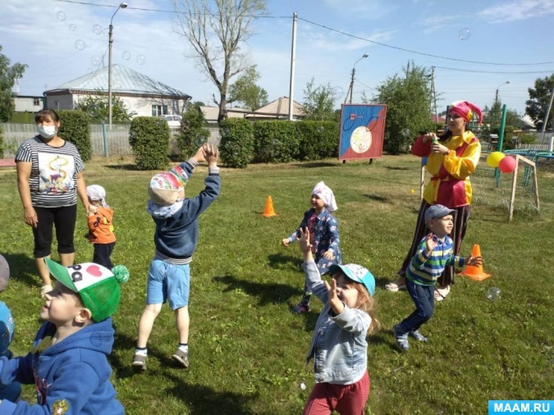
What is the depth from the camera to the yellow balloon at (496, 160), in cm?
737.5
